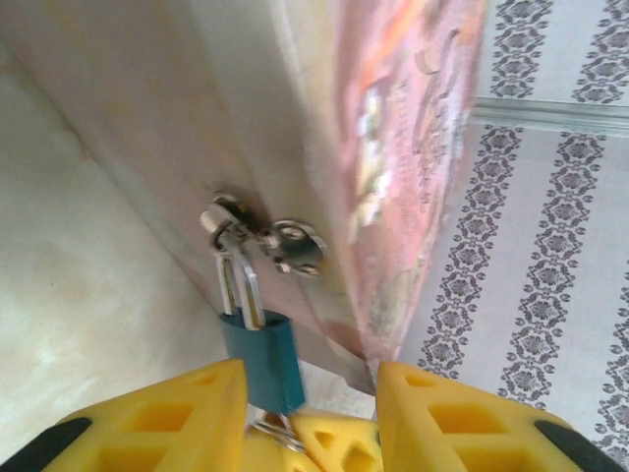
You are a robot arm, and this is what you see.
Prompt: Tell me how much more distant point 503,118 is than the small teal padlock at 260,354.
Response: 65.1 centimetres

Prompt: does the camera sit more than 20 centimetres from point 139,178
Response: no

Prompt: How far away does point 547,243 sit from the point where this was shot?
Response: 66.8 centimetres

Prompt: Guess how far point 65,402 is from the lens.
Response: 13.3 centimetres

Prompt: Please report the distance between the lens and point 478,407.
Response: 7.0 centimetres

